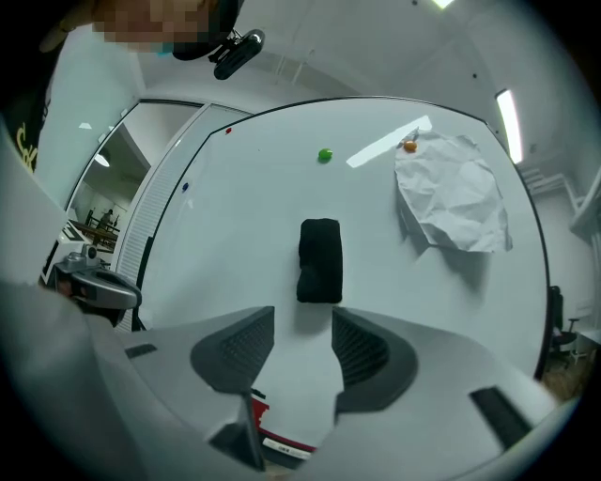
| closest to lens, pixel (390, 128) or pixel (319, 120) | Pixel (390, 128). |
| closest to lens, pixel (250, 111) or pixel (264, 179) | Pixel (264, 179). |
| closest to lens, pixel (283, 341) or pixel (254, 181) | Pixel (283, 341). |
| depth at pixel (417, 257) | 16.9 centimetres. |
